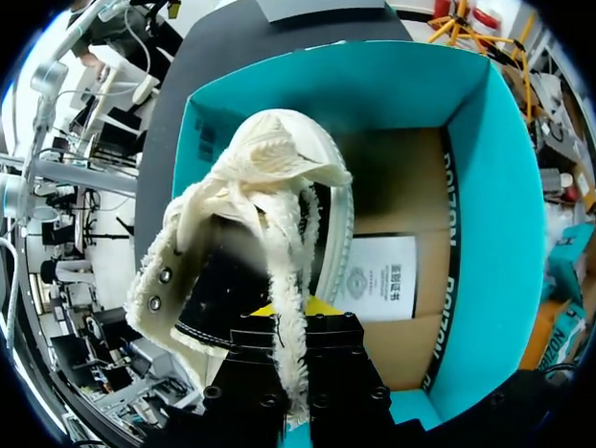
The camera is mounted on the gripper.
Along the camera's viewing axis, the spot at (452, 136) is 18 centimetres out.
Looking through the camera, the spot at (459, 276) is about 17 centimetres away.
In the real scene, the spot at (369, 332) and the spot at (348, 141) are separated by 26 centimetres, point to point.
